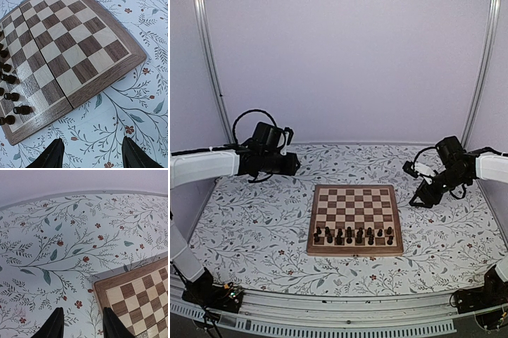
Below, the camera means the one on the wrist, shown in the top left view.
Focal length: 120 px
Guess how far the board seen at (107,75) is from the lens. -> Seen from the camera, the board seen at (107,75) lies at a depth of 0.172 m.
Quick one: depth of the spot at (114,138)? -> The distance from the camera to the spot at (114,138) is 0.179 m.
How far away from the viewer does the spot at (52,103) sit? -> Seen from the camera, the spot at (52,103) lies at a depth of 0.174 m.
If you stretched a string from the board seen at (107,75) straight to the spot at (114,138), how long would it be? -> A string stretched from the board seen at (107,75) to the spot at (114,138) would measure 0.104 m.
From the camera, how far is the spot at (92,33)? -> The scene depth at the spot at (92,33) is 0.187 m.
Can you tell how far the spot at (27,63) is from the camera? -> The depth of the spot at (27,63) is 0.190 m.
